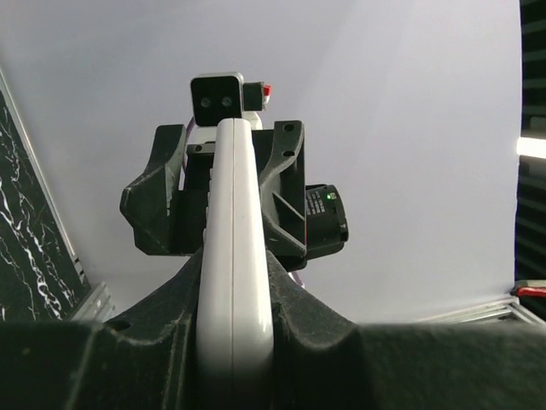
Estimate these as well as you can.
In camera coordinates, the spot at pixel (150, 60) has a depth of 701 millimetres.
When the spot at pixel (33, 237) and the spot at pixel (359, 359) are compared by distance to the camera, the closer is the spot at pixel (359, 359).
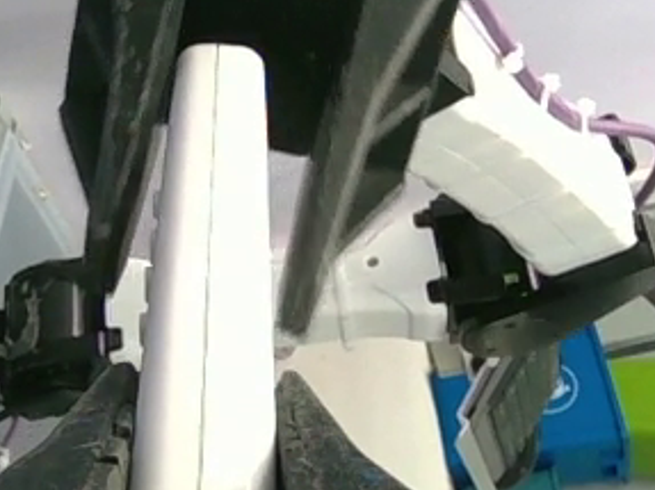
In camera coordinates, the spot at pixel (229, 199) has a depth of 143 millimetres.
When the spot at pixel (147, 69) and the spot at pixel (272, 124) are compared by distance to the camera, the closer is the spot at pixel (147, 69).
